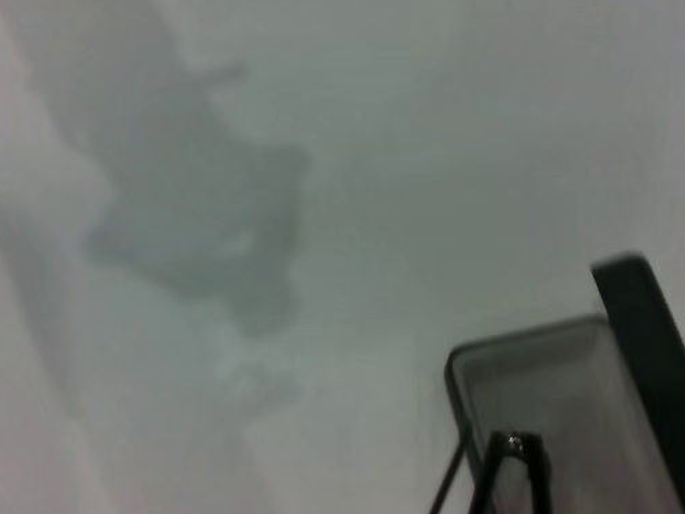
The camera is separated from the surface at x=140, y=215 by 33.8 cm.
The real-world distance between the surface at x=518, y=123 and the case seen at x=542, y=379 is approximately 12.1 cm.
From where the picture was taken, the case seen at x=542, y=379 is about 31.7 cm away.
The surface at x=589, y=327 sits 33.0 cm from the camera.
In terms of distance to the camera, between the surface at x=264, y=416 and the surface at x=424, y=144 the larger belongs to the surface at x=424, y=144.
